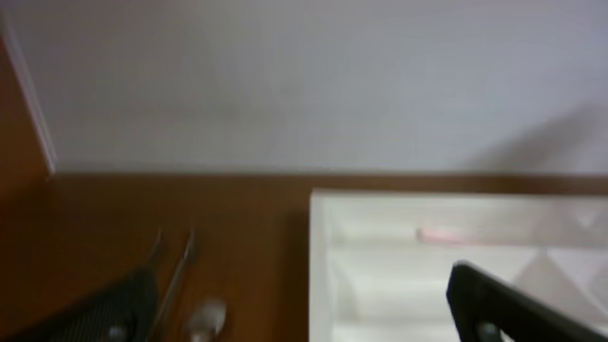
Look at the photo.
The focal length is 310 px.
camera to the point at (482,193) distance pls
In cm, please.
It's roughly 55.8 cm from the lens.

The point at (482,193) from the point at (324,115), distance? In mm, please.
Somewhere around 324 mm.

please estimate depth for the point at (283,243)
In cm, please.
The point at (283,243) sits about 42.9 cm away.

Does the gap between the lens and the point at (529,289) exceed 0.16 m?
Yes

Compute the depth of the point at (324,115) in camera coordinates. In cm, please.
Maybe 59.9 cm.

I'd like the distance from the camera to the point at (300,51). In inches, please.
The point at (300,51) sits about 21.8 in away.

